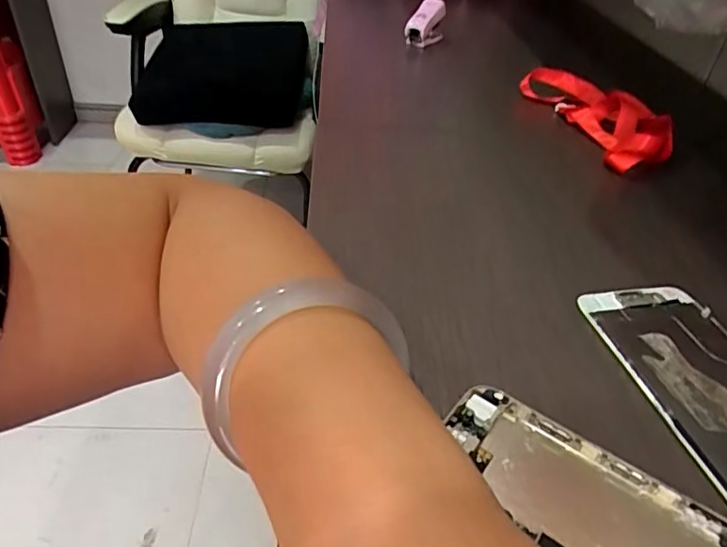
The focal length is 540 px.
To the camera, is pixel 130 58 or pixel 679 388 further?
pixel 130 58

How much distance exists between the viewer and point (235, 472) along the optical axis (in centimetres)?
112.8

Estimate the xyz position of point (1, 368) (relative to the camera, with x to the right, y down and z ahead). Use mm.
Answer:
(-129, 34, 193)

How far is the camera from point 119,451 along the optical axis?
113.2 centimetres

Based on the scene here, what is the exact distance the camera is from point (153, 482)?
1.096 meters

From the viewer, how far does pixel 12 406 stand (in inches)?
8.14

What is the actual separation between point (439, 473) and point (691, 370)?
17.9 centimetres

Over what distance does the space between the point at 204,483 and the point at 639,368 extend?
41.44 inches

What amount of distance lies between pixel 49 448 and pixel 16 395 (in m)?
1.103

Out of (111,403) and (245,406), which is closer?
(245,406)

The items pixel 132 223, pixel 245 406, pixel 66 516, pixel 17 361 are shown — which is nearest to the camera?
pixel 245 406

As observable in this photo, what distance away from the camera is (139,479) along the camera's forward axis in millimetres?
1096

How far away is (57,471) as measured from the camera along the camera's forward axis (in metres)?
1.088

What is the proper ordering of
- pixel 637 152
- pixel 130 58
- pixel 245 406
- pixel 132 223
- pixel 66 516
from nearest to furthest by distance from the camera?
pixel 245 406 → pixel 132 223 → pixel 637 152 → pixel 66 516 → pixel 130 58

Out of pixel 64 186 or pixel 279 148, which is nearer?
pixel 64 186

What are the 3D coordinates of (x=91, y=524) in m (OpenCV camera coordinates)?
(-0.510, 0.471, 1.019)

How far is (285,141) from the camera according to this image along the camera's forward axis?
139.0 centimetres

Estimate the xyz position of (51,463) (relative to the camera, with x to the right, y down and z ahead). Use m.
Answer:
(-0.633, 0.384, 1.099)

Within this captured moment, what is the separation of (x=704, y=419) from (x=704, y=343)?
0.051 meters

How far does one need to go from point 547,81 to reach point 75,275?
437mm

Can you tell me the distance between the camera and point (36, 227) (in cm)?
20.5

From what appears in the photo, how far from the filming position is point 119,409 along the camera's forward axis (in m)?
1.148

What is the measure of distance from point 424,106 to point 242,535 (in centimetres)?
84.9
